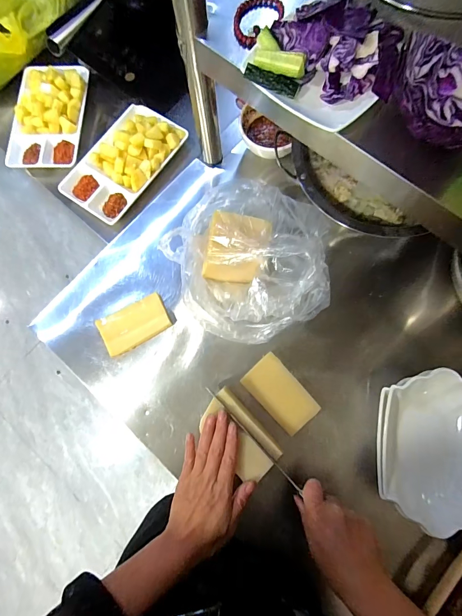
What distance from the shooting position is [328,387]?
47.3 centimetres

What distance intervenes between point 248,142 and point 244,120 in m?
0.036

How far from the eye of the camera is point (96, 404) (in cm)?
120.4

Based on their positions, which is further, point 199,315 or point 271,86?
point 199,315

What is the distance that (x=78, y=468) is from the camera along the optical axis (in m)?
1.143

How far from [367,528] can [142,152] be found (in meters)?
0.660

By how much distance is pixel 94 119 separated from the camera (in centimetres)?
66.6

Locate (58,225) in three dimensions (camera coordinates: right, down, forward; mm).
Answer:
(-713, -340, 1324)

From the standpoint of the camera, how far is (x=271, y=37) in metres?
0.326

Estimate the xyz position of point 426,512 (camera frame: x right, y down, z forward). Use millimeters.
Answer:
(236, 247, 387)

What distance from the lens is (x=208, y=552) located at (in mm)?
353

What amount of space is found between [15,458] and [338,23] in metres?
1.436

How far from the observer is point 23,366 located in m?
1.203

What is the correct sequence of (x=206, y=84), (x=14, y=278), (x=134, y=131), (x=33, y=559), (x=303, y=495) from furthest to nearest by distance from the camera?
(x=14, y=278) > (x=33, y=559) > (x=134, y=131) > (x=206, y=84) > (x=303, y=495)

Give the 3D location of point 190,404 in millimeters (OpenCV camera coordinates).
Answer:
(-60, 144, 478)

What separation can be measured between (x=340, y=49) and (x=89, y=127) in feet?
1.792

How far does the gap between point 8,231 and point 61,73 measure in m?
0.924

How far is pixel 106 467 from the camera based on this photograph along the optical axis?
1.166 m

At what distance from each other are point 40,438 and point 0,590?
47.5cm

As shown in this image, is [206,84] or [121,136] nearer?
[206,84]

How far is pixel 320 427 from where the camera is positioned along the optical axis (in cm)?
46.3

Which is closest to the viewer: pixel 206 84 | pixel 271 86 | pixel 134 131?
pixel 271 86

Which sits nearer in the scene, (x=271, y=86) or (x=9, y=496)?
(x=271, y=86)
